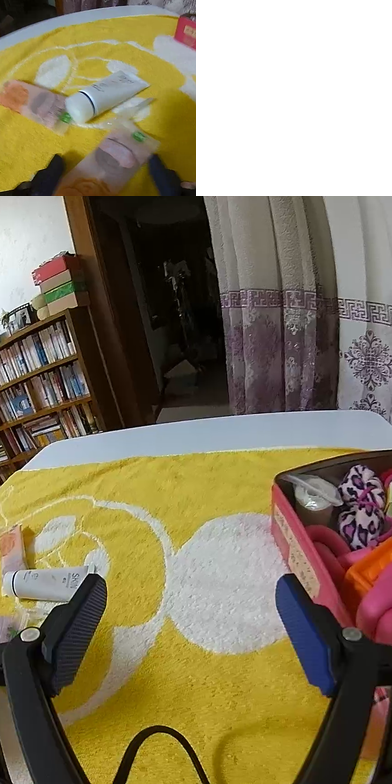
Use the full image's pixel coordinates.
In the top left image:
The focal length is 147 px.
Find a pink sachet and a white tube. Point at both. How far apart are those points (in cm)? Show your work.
Pink sachet: pixel (94, 185), depth ≈ 10.0 cm
White tube: pixel (106, 94), depth ≈ 13.8 cm
Difference in the image plane ≈ 7.2 cm
Depth difference = 13.8 − 10.0 = 3.8 cm
Distance = √(difference in the image plane² + depth difference²) = √(7.2² + 3.8²) = 8.1 cm
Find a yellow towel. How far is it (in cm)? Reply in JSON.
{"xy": [175, 116], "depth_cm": 14.6}
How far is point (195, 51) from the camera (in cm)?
23.9
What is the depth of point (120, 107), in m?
0.152
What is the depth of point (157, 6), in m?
0.487
